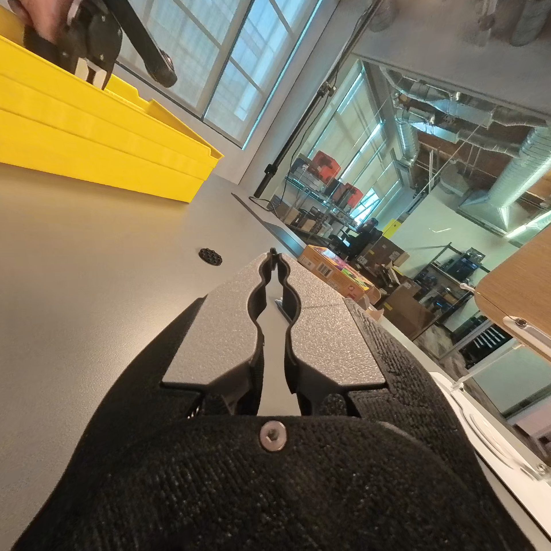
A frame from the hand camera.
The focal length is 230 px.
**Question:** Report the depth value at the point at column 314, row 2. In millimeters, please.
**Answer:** 2671 mm

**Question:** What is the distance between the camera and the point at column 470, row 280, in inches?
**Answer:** 191.1 in

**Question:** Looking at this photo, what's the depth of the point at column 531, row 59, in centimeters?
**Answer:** 195.2 cm

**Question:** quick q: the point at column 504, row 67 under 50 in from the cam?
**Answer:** no

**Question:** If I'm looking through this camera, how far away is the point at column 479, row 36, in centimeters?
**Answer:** 205.2 cm

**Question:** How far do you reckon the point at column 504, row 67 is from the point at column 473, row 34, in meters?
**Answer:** 0.462 m

